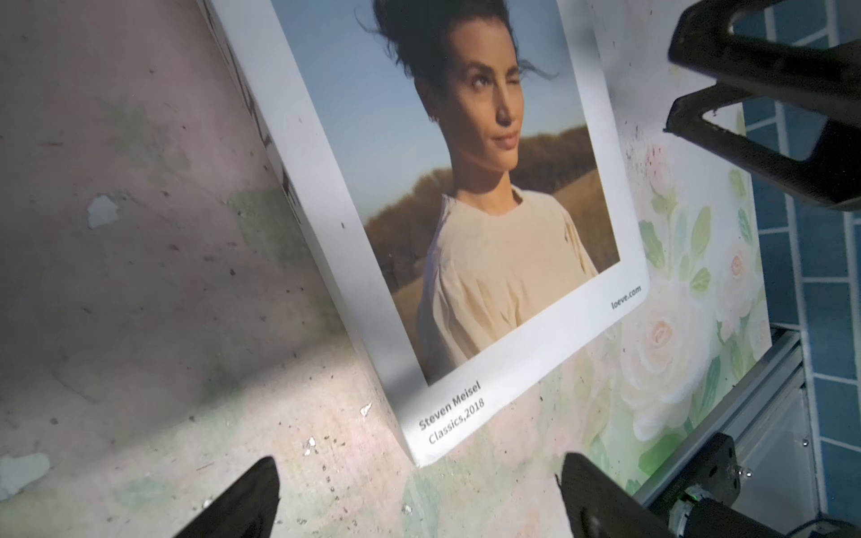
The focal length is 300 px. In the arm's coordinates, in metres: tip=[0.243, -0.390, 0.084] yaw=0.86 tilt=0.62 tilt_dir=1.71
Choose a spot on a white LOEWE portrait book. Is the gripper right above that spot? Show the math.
White LOEWE portrait book: pixel (466, 209)
Going straight down, the gripper lands at: (356, 394)
Offset right in the picture ≈ 0.034 m
Offset up in the picture ≈ 0.083 m
Picture right, in the arm's axes = (cos(yaw), sin(yaw)) = (cos(0.86), sin(0.86)) = (0.652, 0.758)
Picture up, in the arm's axes = (-sin(yaw), cos(yaw)) = (-0.758, 0.652)
Move = offset right · picture right + offset up · picture up = 0.034 · (0.652, 0.758) + 0.083 · (-0.758, 0.652) = (-0.041, 0.080) m
Goal = tip + move = (0.243, -0.390) + (-0.041, 0.080) = (0.202, -0.310) m
Distance to move = √((-0.041)² + 0.080²) = 0.090 m
Lined up (within 0.02 m)? 0.090 ≥ 0.02, so no
